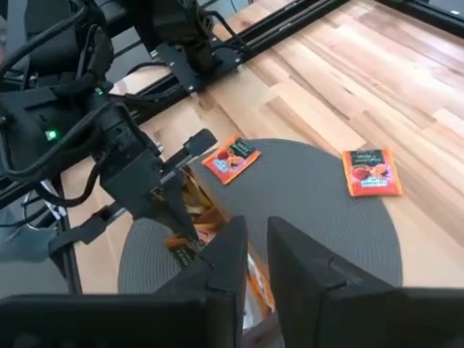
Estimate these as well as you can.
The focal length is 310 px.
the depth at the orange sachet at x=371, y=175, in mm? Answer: 417 millimeters
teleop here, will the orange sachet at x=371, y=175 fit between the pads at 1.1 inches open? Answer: No
